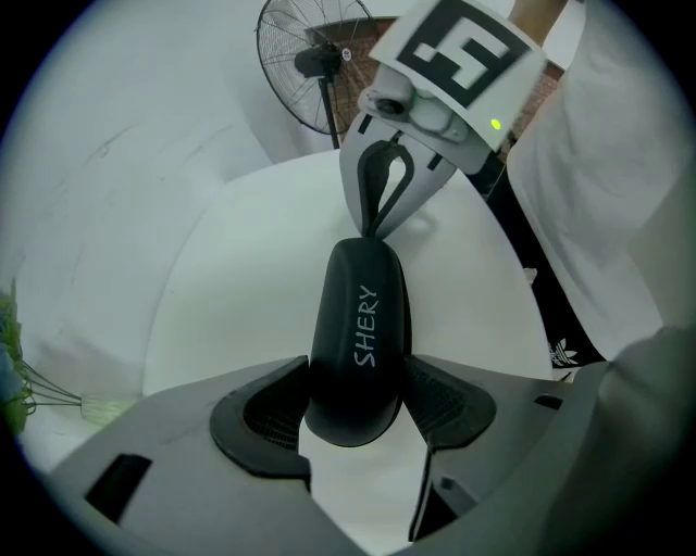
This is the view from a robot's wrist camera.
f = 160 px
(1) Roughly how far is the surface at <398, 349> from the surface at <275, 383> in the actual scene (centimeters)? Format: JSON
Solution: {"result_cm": 8.0}
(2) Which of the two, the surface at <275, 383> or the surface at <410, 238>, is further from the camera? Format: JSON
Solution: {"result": "surface at <410, 238>"}
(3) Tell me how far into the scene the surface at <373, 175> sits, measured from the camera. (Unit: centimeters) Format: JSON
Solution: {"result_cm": 14.0}
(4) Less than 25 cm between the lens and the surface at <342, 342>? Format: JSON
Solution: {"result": true}
